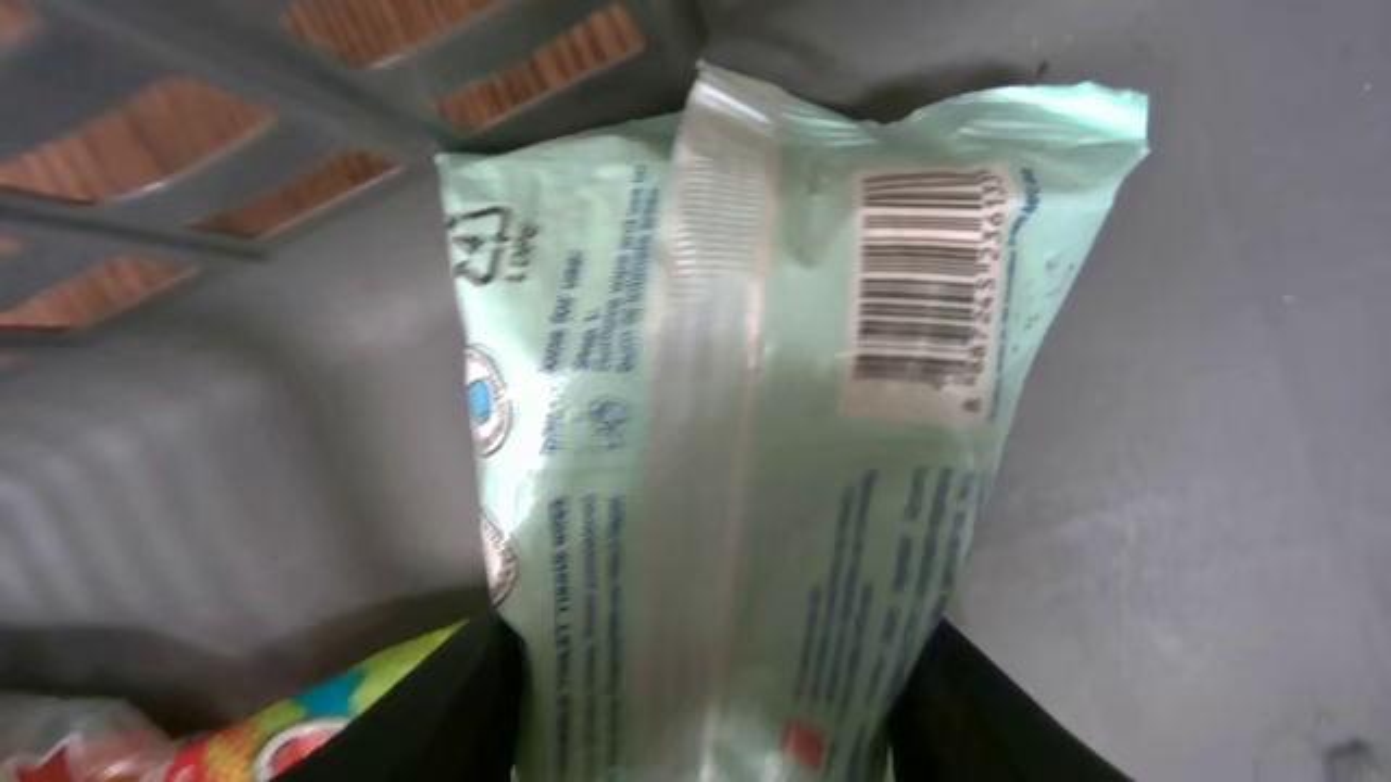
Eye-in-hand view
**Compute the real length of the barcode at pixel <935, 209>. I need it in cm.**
3 cm

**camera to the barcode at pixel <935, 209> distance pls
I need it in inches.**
3 in

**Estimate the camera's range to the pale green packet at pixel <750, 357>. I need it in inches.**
3 in

